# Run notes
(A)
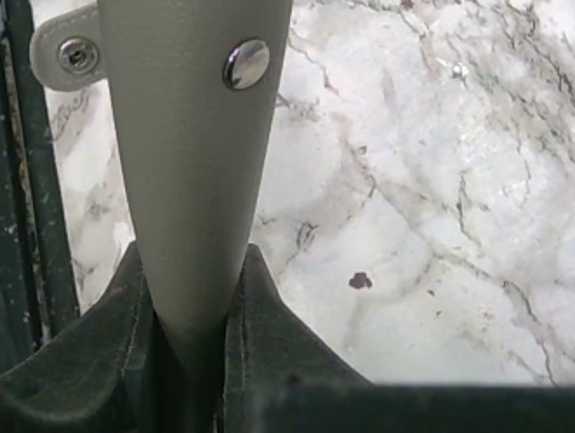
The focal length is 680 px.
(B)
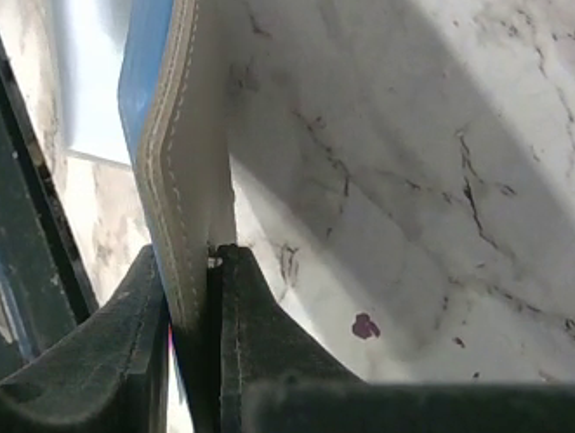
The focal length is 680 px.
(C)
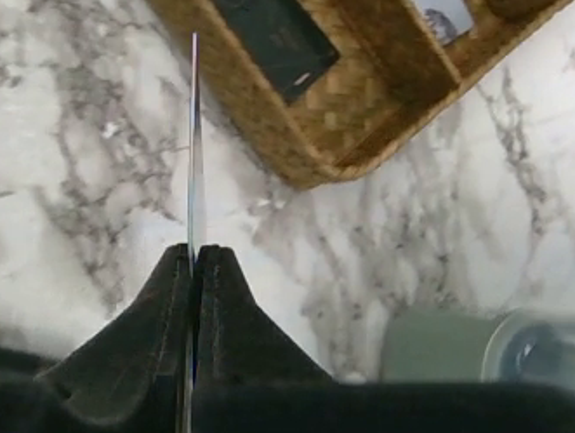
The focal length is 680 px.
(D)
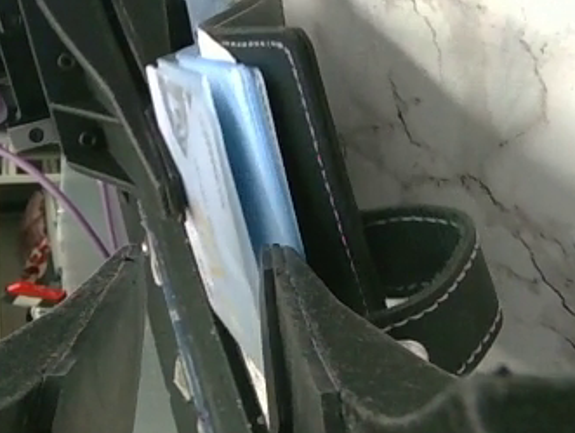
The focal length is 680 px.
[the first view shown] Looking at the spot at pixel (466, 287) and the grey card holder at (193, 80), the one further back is the spot at pixel (466, 287).
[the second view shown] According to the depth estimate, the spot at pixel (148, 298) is 4.3 inches from the camera.
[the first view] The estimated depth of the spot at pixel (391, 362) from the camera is 11.4 inches.
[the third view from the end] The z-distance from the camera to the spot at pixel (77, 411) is 2.5 inches.
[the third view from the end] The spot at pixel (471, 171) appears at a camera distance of 6.7 inches.
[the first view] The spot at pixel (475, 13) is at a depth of 12.5 inches.
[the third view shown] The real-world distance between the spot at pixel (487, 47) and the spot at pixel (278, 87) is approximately 4.5 inches.
